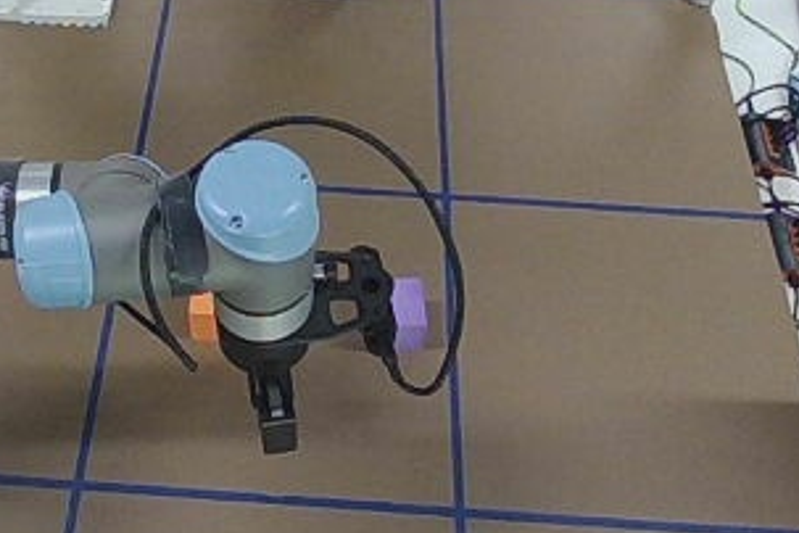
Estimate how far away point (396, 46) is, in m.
1.387
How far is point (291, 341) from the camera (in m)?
0.723
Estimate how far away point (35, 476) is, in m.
1.025
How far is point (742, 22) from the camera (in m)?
1.564
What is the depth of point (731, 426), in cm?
105.8
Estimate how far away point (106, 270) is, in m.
0.609
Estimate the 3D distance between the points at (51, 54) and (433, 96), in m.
0.537
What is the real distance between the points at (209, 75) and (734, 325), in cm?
73.3
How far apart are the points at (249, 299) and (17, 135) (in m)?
0.723
